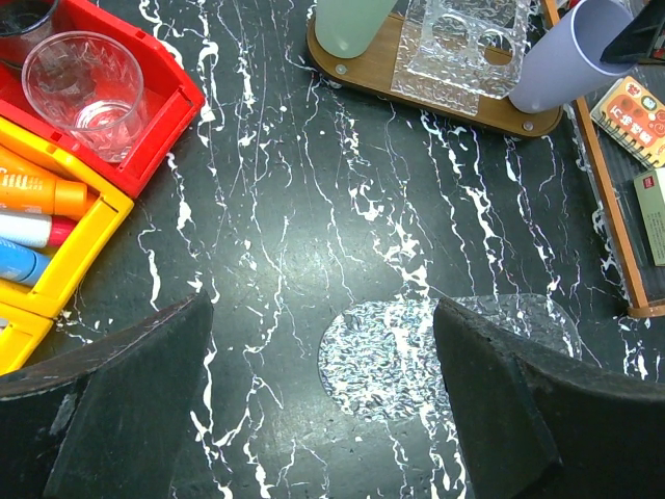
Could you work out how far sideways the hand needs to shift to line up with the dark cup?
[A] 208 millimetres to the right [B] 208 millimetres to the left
B
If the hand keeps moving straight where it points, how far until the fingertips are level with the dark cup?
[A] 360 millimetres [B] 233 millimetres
B
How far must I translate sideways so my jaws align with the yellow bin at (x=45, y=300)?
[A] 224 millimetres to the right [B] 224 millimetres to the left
B
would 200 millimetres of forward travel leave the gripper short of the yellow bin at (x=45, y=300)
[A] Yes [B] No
B
